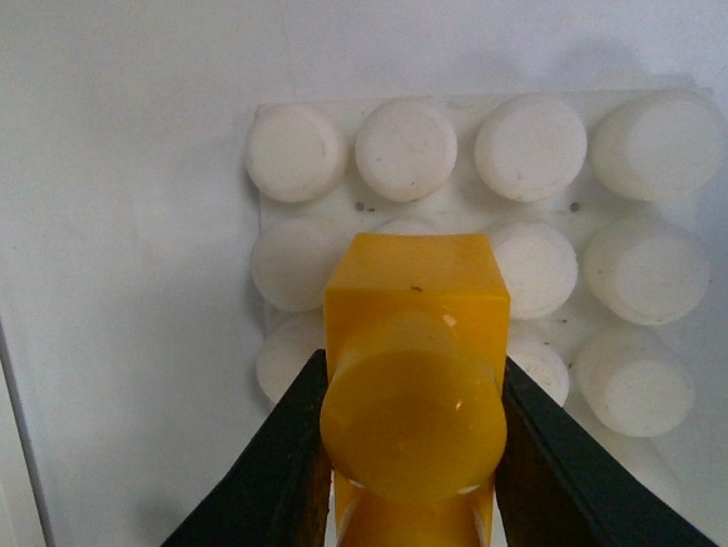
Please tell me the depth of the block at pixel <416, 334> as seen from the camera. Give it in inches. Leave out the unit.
3.0
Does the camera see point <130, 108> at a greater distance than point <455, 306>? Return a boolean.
true
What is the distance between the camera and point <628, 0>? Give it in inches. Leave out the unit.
5.2
